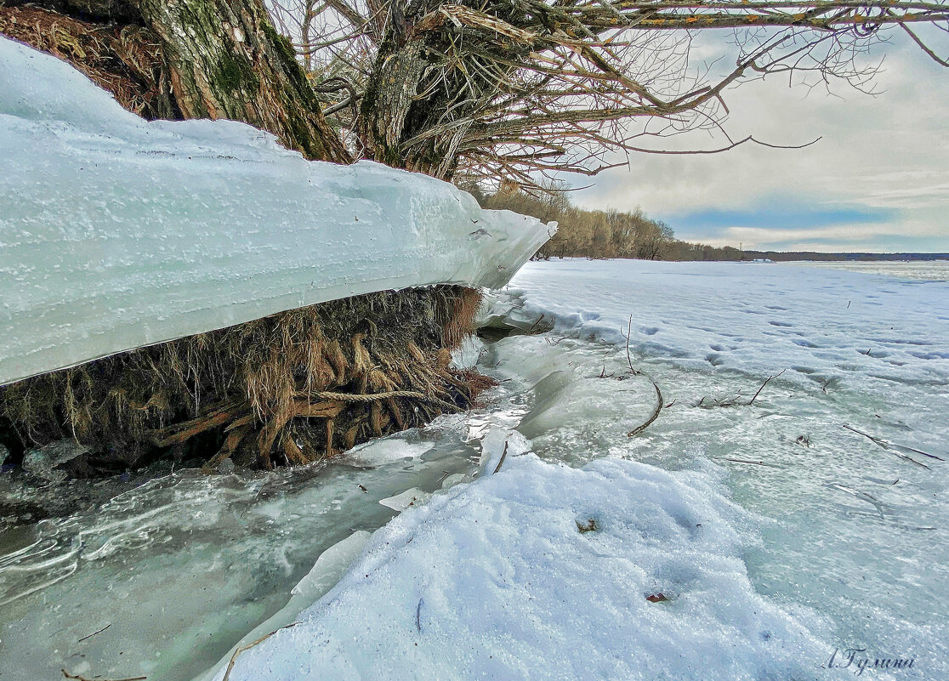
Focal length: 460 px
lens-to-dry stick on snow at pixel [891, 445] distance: 212 centimetres
